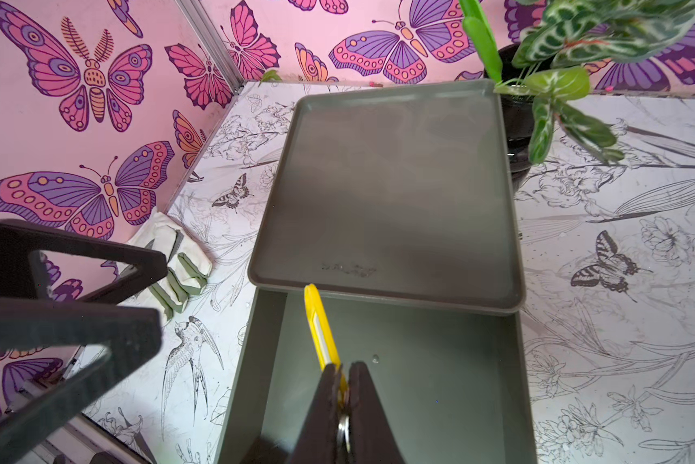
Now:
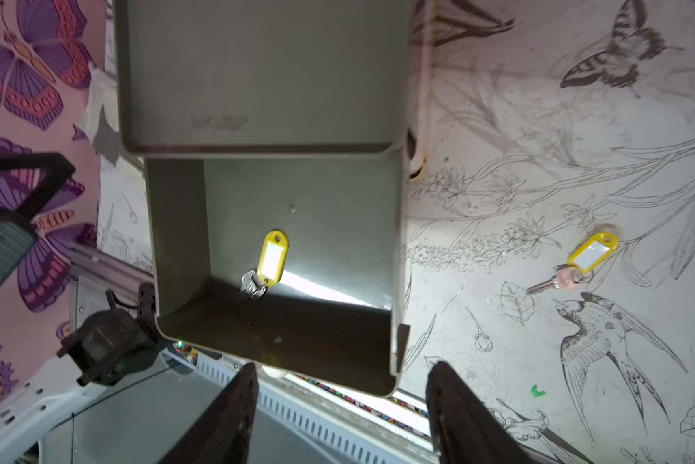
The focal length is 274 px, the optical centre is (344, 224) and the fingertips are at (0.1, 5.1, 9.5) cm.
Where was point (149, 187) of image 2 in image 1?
[250, 318]
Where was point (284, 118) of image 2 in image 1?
[409, 273]
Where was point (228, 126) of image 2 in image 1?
[356, 273]
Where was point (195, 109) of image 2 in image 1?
[326, 255]
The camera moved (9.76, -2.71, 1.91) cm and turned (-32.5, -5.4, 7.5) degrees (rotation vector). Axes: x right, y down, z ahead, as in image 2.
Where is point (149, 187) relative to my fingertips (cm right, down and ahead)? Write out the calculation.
In image 1: (250, 318)
Lens distortion: small
With the camera's turn undone = (250, 318) rotated by (32.5, 5.4, -7.5) degrees = (284, 167)
Disparity in x = 284 - 149 = 135 px
Pixels from centre = 284 - 344 = -60 px
Depth = (focal length × move right - pixels from centre × move ahead) / disparity = (274 × 9.76 - (-60) × 1.91) / 135 = (2674.24 - (-114.6)) / 135 = 2788.84 / 135 = 20.7 cm
Right of the camera ≈ -14.9 cm
Down from the camera ≈ -2.6 cm
From the fingertips = (right, down, depth) - fingertips = (-14.9, -2.6, 20.7) - (0.1, 5.1, 9.5) = (-15.0, -7.7, 11.2) cm
Between the fingers? no
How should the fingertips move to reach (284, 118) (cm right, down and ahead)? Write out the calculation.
In image 1: (409, 273)
Lens distortion: small
With the camera's turn undone = (409, 273) rotated by (32.5, 5.4, -7.5) degrees = (439, 98)
Disparity in x = 439 - 284 = 155 px
Pixels from centre = 439 - 344 = 95 px
Depth = (focal length × move right - pixels from centre × move ahead) / disparity = (274 × 9.76 - 95 × 1.91) / 155 = (2674.24 - 181.45) / 155 = 2492.79 / 155 = 16.1 cm
Right of the camera ≈ -3.6 cm
Down from the camera ≈ -5.8 cm
From the fingertips = (right, down, depth) - fingertips = (-3.6, -5.8, 16.1) - (0.1, 5.1, 9.5) = (-3.7, -10.9, 6.6) cm
Between the fingers? no
